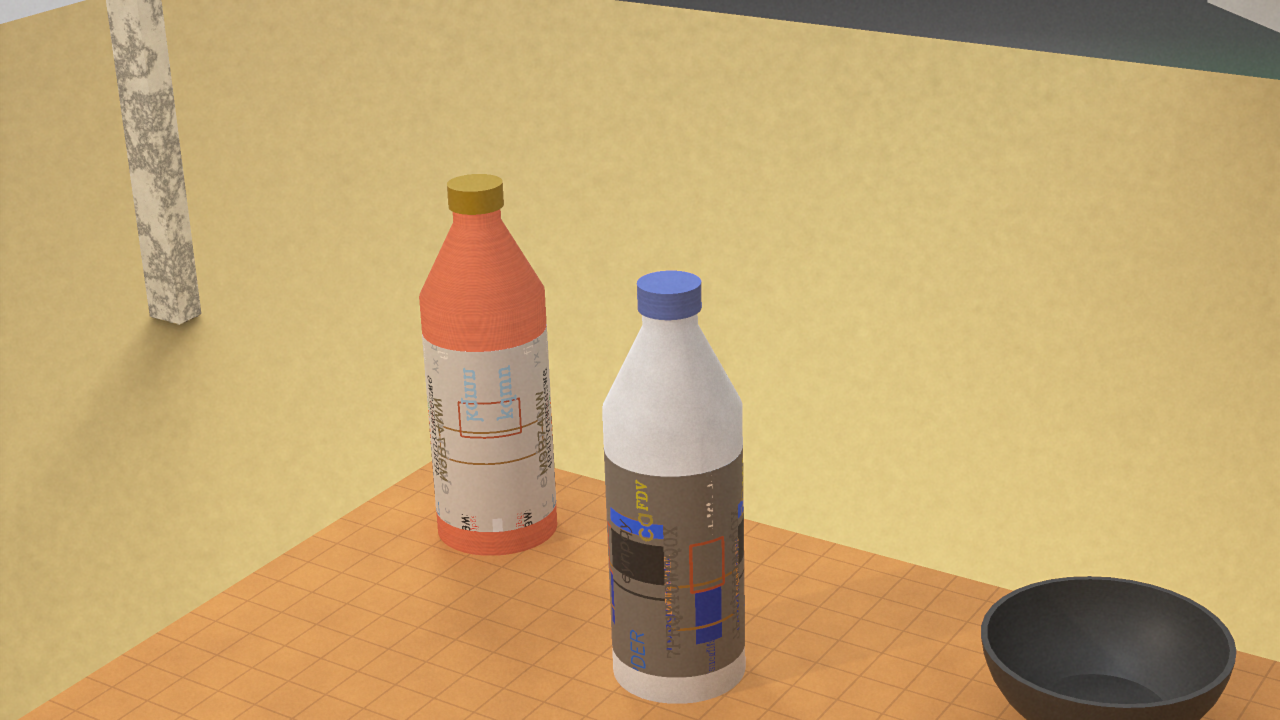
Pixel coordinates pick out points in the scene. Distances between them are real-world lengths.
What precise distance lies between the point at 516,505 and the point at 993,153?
3.652 metres

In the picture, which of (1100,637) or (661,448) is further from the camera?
(1100,637)

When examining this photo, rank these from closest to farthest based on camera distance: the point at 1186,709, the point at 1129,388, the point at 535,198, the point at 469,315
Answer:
the point at 1186,709, the point at 469,315, the point at 1129,388, the point at 535,198

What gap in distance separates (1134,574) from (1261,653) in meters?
0.245

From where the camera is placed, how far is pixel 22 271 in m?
4.086

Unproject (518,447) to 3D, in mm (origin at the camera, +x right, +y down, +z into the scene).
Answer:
(-67, 48, 1097)

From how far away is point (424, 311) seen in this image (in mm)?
1079

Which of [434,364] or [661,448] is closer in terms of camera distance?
[661,448]

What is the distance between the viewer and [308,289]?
3.942 metres

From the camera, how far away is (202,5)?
20.460 ft

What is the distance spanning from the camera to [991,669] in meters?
0.929

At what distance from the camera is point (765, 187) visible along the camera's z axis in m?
4.433

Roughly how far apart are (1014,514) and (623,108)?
2.308m

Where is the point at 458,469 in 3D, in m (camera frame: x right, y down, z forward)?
(-0.100, 0.061, 1.102)

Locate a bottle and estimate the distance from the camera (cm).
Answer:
[674, 505], 93.2 cm

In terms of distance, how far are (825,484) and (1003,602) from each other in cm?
213.5

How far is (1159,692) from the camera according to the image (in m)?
0.962

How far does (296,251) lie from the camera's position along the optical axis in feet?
13.600
